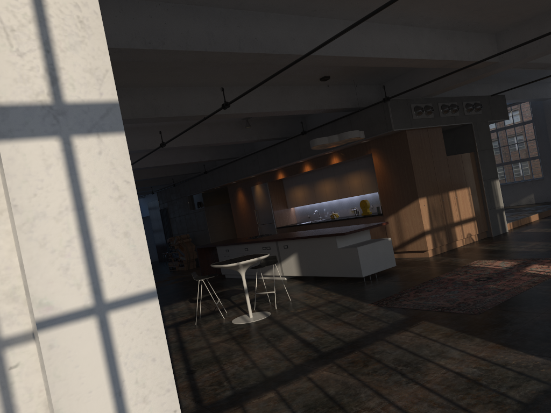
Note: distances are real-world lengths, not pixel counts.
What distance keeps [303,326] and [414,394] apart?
280cm

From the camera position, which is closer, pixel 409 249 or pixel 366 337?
pixel 366 337

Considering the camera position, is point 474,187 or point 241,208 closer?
point 474,187

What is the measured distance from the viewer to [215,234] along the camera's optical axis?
17.3 m

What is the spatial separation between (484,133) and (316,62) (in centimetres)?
646

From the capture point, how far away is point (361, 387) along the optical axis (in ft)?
13.2

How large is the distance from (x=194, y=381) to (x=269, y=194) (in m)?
9.69

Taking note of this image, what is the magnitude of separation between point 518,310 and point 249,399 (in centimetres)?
313

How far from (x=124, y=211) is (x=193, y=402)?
10.6 ft

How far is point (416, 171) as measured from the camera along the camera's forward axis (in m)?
9.96

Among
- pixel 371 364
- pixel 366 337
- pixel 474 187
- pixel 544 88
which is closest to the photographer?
pixel 371 364

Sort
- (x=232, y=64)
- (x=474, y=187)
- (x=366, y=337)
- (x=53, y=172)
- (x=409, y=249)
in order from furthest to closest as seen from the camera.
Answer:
1. (x=474, y=187)
2. (x=409, y=249)
3. (x=232, y=64)
4. (x=366, y=337)
5. (x=53, y=172)

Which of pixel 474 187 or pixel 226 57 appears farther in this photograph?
pixel 474 187

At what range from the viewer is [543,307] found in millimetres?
5251

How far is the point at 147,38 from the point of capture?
15.9 feet

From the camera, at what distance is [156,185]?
1970 cm

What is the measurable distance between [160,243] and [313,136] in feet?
49.5

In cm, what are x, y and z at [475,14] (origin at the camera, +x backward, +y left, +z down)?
(-732, -277, -311)

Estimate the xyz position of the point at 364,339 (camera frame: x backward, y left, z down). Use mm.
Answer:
(-5352, -768, 1373)

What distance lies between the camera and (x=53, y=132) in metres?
1.61

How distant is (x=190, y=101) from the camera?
323 inches

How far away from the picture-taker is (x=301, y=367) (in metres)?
4.82

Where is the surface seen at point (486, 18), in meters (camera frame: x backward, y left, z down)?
(-7.61, -3.04, -3.17)
